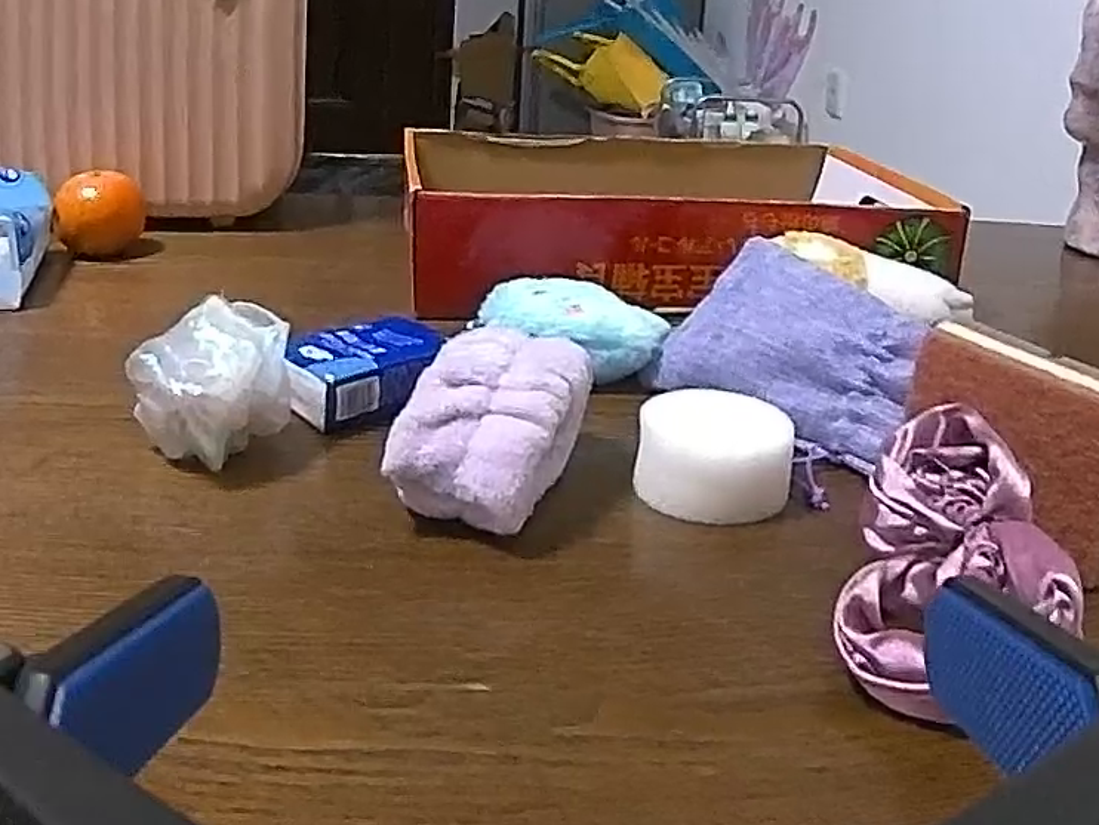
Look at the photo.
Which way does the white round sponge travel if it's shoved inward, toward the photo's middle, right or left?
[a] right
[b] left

b

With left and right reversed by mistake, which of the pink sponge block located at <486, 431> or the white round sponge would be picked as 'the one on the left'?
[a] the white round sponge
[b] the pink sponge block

a

